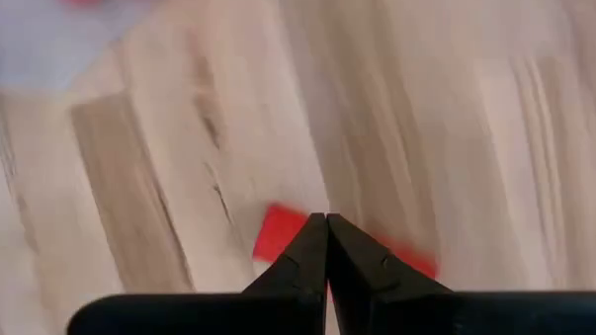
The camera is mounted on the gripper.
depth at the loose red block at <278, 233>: 17.4 cm
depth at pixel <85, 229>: 18.6 cm
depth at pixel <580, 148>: 15.8 cm
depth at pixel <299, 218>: 17.2 cm
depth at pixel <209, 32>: 17.3 cm
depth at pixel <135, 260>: 18.4 cm
